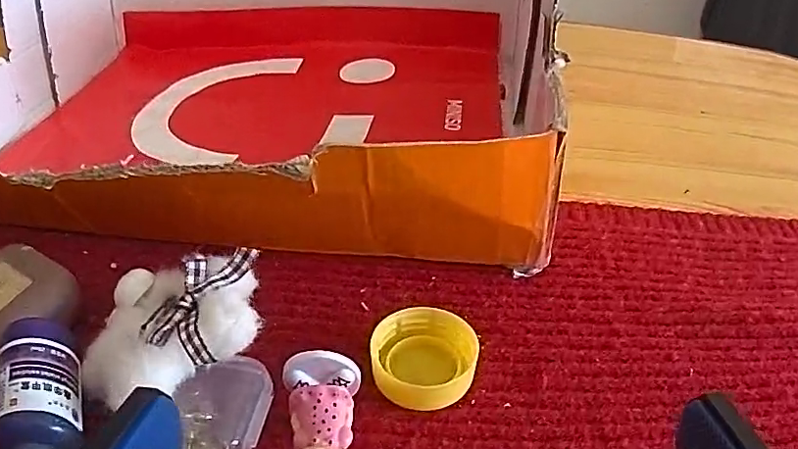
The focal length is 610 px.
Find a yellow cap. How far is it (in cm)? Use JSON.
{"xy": [422, 348], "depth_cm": 17.5}
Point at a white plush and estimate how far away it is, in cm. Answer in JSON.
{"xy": [123, 361], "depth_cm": 13.5}
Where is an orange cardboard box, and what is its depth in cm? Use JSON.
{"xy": [319, 69], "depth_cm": 34.6}
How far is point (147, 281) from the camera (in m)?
0.170
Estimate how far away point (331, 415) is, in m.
0.144
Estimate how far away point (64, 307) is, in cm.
16.8
